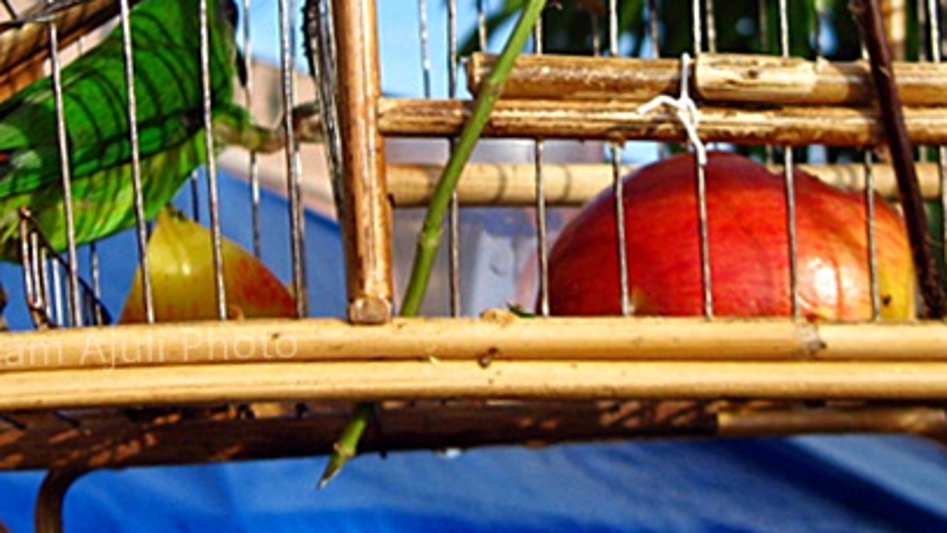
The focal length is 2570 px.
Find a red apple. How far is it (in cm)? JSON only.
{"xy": [733, 244], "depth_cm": 54.8}
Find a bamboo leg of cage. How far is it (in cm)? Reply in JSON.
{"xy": [581, 391], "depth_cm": 48.4}
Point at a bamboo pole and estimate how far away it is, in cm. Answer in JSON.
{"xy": [588, 344], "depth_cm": 48.9}
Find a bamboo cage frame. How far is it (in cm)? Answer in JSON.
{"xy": [543, 104], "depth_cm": 51.3}
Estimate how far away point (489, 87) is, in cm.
50.5
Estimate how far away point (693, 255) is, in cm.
54.7
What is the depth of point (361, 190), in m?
0.505
